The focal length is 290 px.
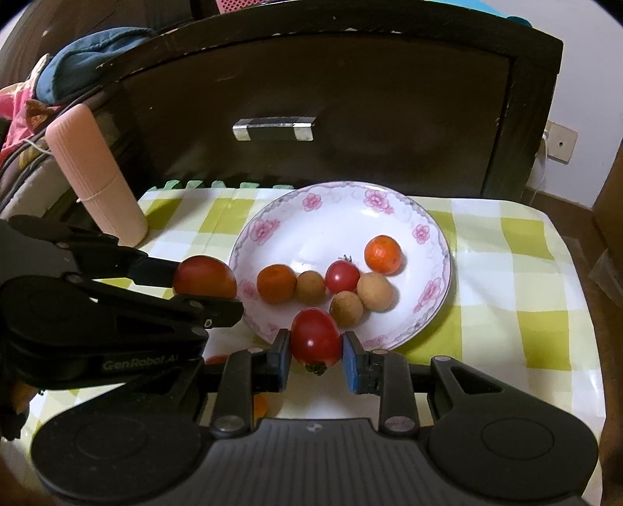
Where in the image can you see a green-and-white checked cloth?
(506,280)

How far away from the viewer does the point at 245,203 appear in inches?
13.10

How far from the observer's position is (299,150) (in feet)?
0.99

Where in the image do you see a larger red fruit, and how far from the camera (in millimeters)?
(204, 276), 168 millimeters

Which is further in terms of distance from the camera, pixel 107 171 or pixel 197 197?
pixel 197 197

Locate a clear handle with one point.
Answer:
[273,128]

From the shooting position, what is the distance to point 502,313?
20.8cm

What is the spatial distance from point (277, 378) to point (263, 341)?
13.8 centimetres

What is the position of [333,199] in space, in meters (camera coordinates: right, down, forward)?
(0.020, -0.072, 0.287)

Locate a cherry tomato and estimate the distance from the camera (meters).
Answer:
[342,276], 0.224 meters

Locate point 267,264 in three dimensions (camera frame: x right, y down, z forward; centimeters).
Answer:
(-4.3, -0.5, 26.2)

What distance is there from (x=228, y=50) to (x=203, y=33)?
0.04 m

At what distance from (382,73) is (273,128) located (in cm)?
12.2

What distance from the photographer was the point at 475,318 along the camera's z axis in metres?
0.21

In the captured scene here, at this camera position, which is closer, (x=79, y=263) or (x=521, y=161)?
(x=79, y=263)

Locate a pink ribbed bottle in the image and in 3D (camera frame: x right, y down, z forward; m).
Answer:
(97, 174), at (-0.225, -0.099, 0.227)

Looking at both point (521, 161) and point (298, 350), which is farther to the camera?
point (521, 161)

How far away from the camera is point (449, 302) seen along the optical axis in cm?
22.7

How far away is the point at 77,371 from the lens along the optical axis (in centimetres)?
6.4

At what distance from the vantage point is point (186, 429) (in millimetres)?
51

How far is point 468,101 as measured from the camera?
0.20 metres

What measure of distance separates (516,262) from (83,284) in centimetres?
31.8

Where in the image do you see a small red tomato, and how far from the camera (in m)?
(315, 337), 0.132 m
